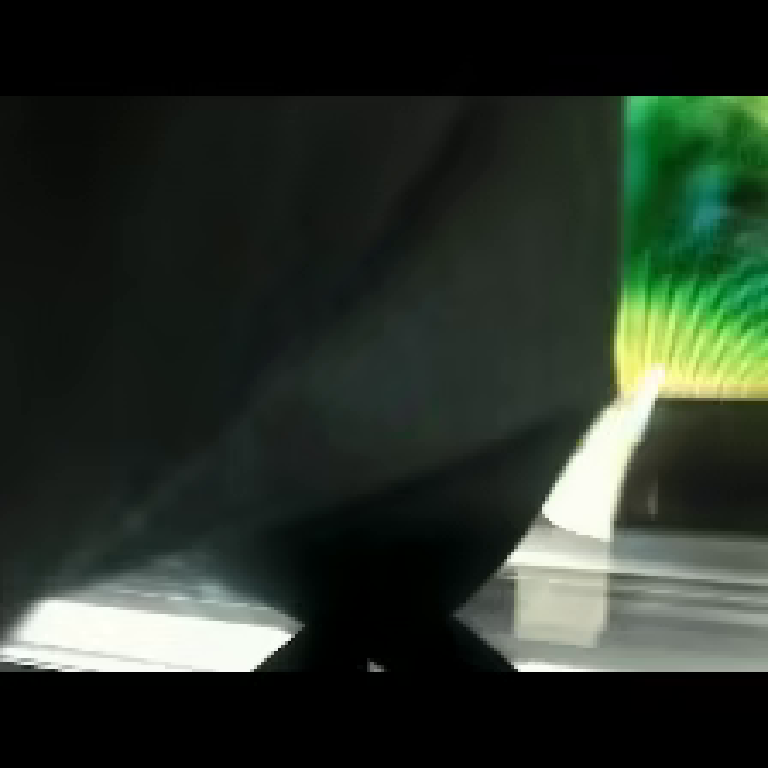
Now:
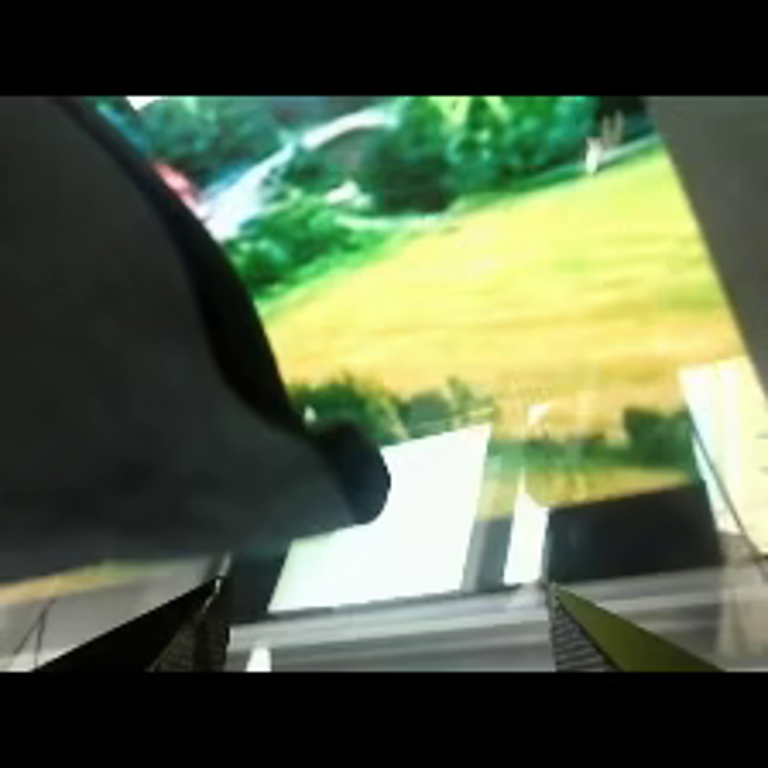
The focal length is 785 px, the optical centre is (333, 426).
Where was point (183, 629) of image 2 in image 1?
on the gripper
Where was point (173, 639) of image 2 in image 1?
on the gripper
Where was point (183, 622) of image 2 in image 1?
on the gripper
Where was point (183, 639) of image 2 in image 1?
on the gripper
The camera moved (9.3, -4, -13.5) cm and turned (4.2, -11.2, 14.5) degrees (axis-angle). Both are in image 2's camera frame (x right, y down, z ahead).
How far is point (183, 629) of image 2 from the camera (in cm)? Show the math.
In image 1: it moves with the camera, so can't triangulate
Depth by eye ≈ 16.6 cm
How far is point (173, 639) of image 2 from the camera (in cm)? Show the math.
In image 1: it moves with the camera, so can't triangulate
Depth by eye ≈ 15.9 cm
